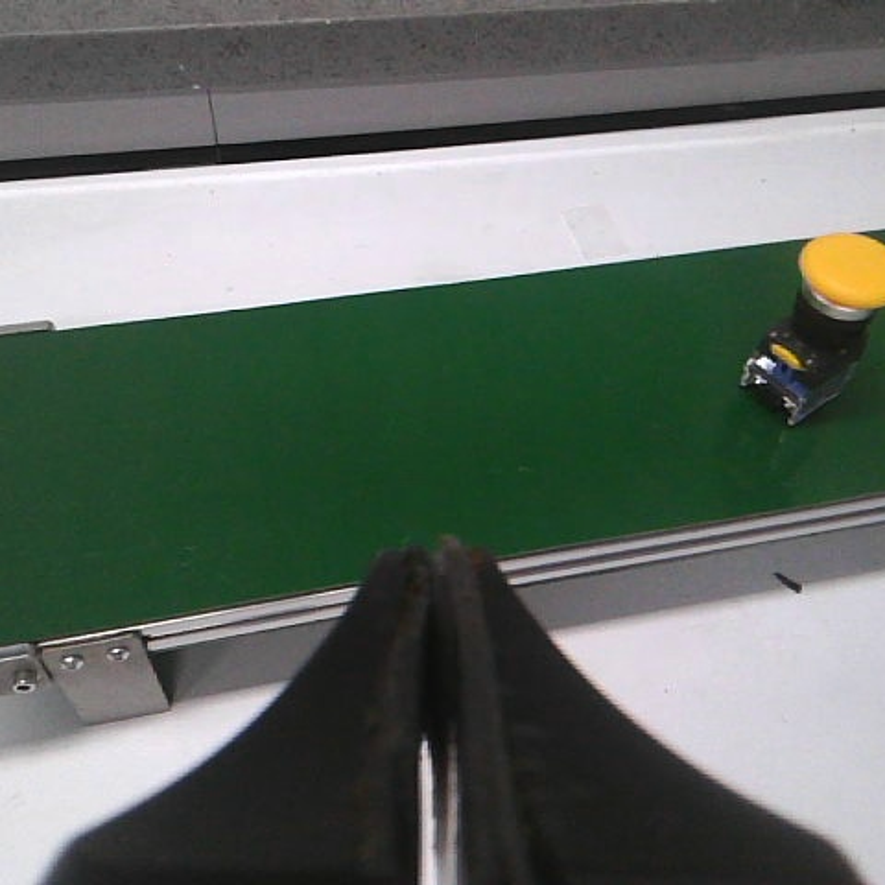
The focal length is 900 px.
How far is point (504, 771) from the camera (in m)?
0.070
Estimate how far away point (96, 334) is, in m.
0.401
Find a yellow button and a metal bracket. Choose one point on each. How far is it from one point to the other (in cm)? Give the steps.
Yellow button: pixel (856, 271), depth: about 33.9 cm
Metal bracket: pixel (106, 673), depth: about 33.0 cm
Difference in the image plane: about 31.3 cm
Depth difference = 33.9 - 33.0 = 0.9 cm
Total distance = sqrt(difference in the image plane^2 + depth difference^2) = sqrt(31.3^2 + 0.9^2) = 31.3 cm
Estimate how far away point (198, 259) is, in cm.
53.3
